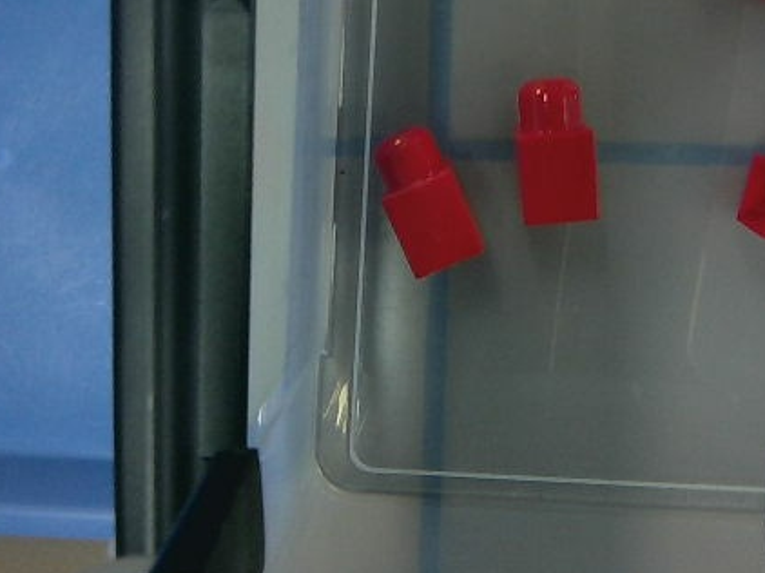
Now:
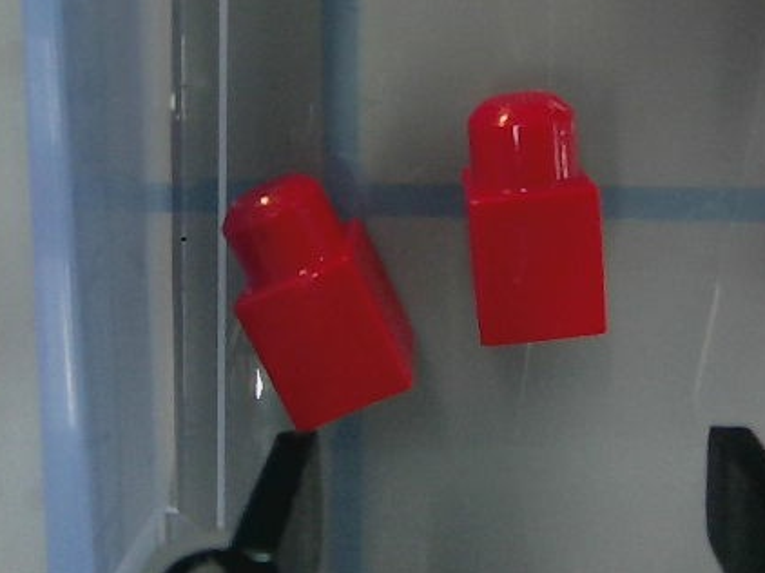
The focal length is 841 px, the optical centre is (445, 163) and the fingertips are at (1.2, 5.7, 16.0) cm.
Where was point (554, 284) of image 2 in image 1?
[568, 186]
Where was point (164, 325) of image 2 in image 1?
[329, 225]
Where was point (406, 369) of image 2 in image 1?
[481, 241]
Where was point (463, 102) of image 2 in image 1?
[514, 86]
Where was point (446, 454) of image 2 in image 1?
[502, 312]
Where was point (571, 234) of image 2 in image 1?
[578, 157]
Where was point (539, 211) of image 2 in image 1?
[558, 144]
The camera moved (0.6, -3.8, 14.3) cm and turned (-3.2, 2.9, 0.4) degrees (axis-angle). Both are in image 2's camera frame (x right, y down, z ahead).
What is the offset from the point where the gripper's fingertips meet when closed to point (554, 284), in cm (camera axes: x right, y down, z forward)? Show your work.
In image 1: (568, 186)
Lens distortion: small
Without the rotation = (568, 186) rotated by (3.2, -2.9, -0.4) degrees = (525, 138)
Shift in y = 138 - 284 = -146 px
Pixels from centre = 138 - 163 = -25 px
Depth = (focal length * move down - pixels from centre * move ahead) / shift = (841 * (-3.8) - (-25) * 14.3) / (-146) = (-3195.8 - (-357.5)) / (-146) = -2838.3 / (-146) = 19.4 cm
Right of the camera = (x - centre x) * depth / focal length = (554 - 445) * 19.4 / 841 = 2.5 cm
Down from the camera = (y - centre y) * depth / focal length = (284 - 163) * 19.4 / 841 = 2.8 cm
Offset = (right, down, depth) - fingertips = (2.5, 2.8, 19.4) - (1.2, 5.7, 16.0) = (1.3, -2.9, 3.4) cm
Would closing now pinch that exact spot? no
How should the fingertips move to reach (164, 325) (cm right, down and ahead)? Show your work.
In image 1: (329, 225)
Lens distortion: small
Without the rotation = (329, 225) rotated by (3.2, -2.9, -0.4) degrees = (286, 179)
Shift in y = 179 - 325 = -146 px
Pixels from centre = 179 - 163 = 16 px
Depth = (focal length * move down - pixels from centre * move ahead) / shift = (841 * (-3.8) - 16 * 14.3) / (-146) = (-3195.8 - 228.8) / (-146) = -3424.6 / (-146) = 23.5 cm
Right of the camera = (x - centre x) * depth / focal length = (164 - 445) * 23.5 / 841 = -7.9 cm
Down from the camera = (y - centre y) * depth / focal length = (325 - 163) * 23.5 / 841 = 4.5 cm
Offset = (right, down, depth) - fingertips = (-7.9, 4.5, 23.5) - (1.2, 5.7, 16.0) = (-9.1, -1.2, 7.5) cm
Would closing now pinch that exact spot? no
